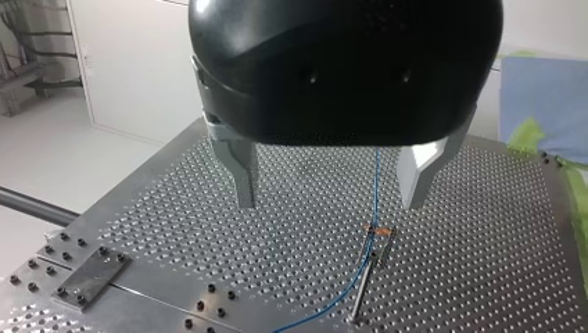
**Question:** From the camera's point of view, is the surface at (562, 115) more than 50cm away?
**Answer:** yes

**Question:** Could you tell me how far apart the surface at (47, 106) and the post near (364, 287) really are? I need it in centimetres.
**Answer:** 228.7cm

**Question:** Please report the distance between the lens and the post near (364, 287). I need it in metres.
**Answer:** 0.537m

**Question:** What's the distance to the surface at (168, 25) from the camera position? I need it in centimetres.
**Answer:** 165.8cm

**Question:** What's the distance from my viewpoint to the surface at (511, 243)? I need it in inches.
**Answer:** 28.9in

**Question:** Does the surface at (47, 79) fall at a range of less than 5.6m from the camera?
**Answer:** yes

